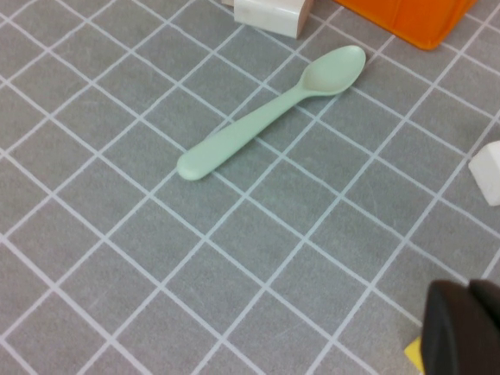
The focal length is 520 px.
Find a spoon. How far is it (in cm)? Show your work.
Pixel: (332, 72)
Edges: (177, 169), (364, 53)
Apparent size = √((364 - 177)² + (169 - 53)²) = 220 px
Actual size ≈ 16.5 cm
Distance = focal length × actual size / apparent size = 520 × 16.5 / 220 = 39.0 cm
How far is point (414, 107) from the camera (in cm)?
38.4
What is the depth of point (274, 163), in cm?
35.9
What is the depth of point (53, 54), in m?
0.402
